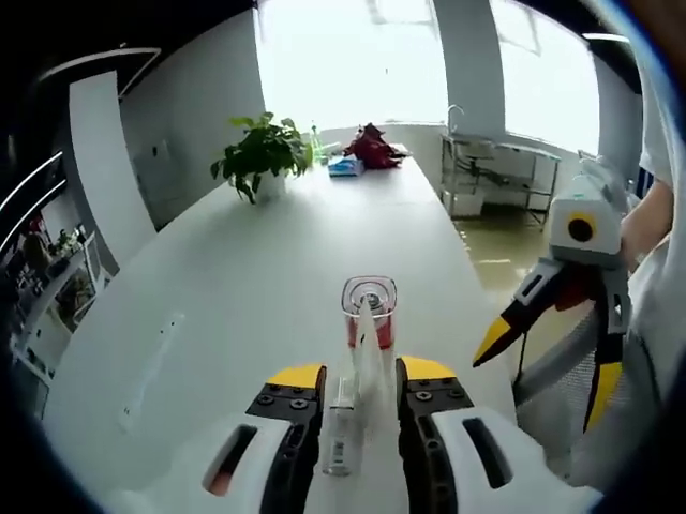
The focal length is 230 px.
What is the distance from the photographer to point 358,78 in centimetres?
164.7

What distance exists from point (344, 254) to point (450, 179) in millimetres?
1786

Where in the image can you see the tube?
[369,343]

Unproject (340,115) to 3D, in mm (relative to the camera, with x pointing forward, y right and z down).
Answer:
(1891, -69, -1373)

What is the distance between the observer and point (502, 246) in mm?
1668

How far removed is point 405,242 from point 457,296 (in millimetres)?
182

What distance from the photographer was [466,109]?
1589 millimetres

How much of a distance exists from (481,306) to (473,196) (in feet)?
6.24

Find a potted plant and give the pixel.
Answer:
(266,159)

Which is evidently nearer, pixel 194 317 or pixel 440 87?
pixel 194 317

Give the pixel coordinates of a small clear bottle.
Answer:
(341, 431)

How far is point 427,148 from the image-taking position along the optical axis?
6.276 ft

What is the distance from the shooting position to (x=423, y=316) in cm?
32.6

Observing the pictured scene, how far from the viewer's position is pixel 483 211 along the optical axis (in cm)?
217.0

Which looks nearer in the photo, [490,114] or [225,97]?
[490,114]

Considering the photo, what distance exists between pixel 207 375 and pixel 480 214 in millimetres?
2519

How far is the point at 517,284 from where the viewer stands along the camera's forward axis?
1.32 m

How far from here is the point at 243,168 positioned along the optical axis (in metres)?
0.70

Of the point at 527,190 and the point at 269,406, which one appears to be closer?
the point at 269,406

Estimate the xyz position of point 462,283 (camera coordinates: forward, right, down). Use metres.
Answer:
(0.367, 0.206, 0.047)
